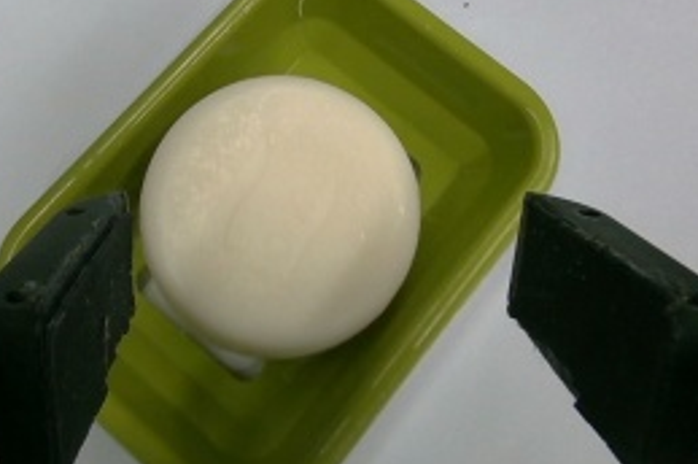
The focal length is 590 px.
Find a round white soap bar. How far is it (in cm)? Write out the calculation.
Pixel: (281, 187)
Endpoints: (280, 76), (280, 357)
Apparent size = 357 - 76 = 281 px
Real size ≈ 6.4 cm
Depth = focal length · real size / apparent size = 590 · 6.4 / 281 = 13.4 cm
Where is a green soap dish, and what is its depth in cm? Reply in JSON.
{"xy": [241, 443], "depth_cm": 14.6}
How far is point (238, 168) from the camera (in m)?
0.131
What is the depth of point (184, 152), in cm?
13.2
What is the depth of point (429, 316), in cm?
13.4
